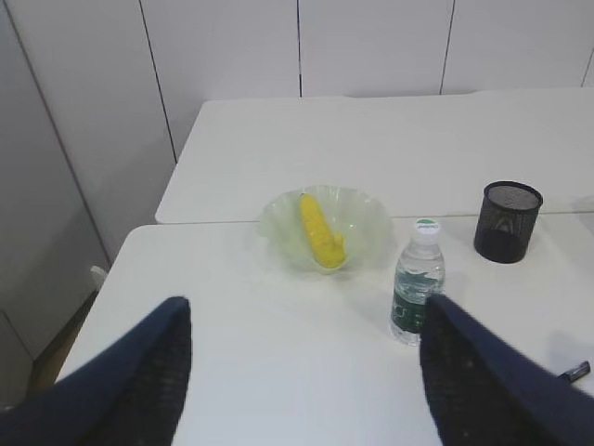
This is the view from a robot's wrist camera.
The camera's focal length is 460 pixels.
**Question:** For the plate located at (368, 218) and the spot at pixel (72, 284), whose distance to the camera is larger? Reply in plain English.
**Answer:** Between the plate located at (368, 218) and the spot at pixel (72, 284), the one lying at greater depth is the spot at pixel (72, 284).

**Question:** Let me know the depth of the spot at pixel (13, 124). Reply in plain English.
**Answer:** The depth of the spot at pixel (13, 124) is 1221 millimetres.

**Question:** Need depth of the banana located at (319, 230) from the camera. Reply in plain English.
**Answer:** The range from the camera to the banana located at (319, 230) is 745 millimetres.

**Question:** Tell me whether the spot at pixel (323, 75) is closer to the camera than the spot at pixel (193, 276). Return a boolean.
**Answer:** False

**Question:** What depth would a depth sensor at the camera report for the spot at pixel (424, 371)? Reply in plain English.
**Answer:** The camera's distance to the spot at pixel (424, 371) comes out to 113 millimetres.

**Question:** From the camera, how far is the spot at pixel (6, 103)? Reply in plain English.
**Answer:** The distance from the camera to the spot at pixel (6, 103) is 1190 millimetres.

**Question:** Tell me how far into the scene the spot at pixel (366, 171) sits, measured from the camera. Reply in plain English.
**Answer:** The distance between the lens and the spot at pixel (366, 171) is 979 millimetres.

